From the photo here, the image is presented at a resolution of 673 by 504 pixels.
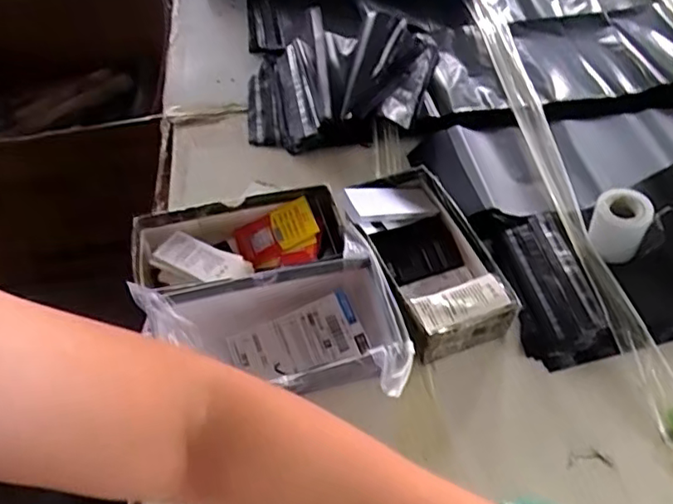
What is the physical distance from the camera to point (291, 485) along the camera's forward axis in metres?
0.35

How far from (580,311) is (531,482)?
0.588ft

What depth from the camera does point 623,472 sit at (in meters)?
0.51

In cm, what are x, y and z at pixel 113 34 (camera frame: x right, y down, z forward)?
(-34.7, -33.9, 93.4)

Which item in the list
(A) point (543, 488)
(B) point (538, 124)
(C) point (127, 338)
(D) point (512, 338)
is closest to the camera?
(C) point (127, 338)

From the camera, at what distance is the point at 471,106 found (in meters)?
0.74

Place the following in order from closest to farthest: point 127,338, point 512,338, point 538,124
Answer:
point 127,338 < point 512,338 < point 538,124

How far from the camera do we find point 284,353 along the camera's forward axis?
0.59m

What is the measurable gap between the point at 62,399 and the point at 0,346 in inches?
1.67

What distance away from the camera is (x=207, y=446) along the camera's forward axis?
0.34 metres

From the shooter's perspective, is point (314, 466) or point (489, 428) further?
point (489, 428)

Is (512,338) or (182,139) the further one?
(182,139)

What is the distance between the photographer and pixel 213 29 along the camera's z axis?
0.92m

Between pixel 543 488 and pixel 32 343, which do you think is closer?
pixel 32 343

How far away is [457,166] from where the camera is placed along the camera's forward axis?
743mm

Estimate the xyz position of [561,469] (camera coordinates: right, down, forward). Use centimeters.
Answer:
(19.9, 19.3, 51.7)

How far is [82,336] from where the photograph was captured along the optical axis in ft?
1.00

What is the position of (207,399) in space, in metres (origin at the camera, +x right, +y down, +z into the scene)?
(-0.071, 0.081, 0.328)

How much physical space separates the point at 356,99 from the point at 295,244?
22.0 cm

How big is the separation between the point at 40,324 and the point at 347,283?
0.35m

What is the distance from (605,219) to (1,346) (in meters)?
0.54

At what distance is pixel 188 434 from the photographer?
1.087 feet

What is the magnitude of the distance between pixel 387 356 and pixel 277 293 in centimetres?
13.7
